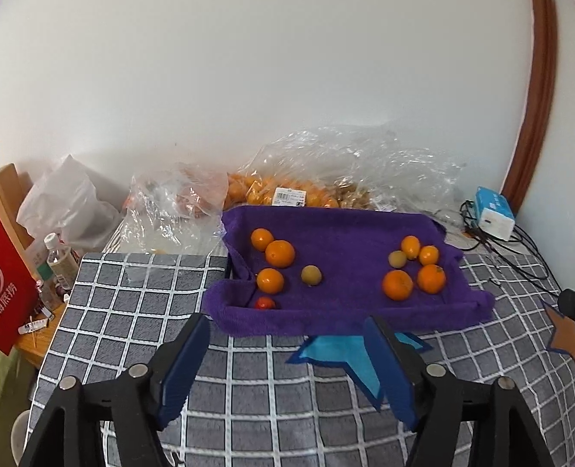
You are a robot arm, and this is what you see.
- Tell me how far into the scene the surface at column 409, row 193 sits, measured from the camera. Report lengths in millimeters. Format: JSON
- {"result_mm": 491}
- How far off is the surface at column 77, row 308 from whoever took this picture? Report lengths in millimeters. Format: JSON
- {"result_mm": 269}
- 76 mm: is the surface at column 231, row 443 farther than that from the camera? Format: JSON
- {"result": true}
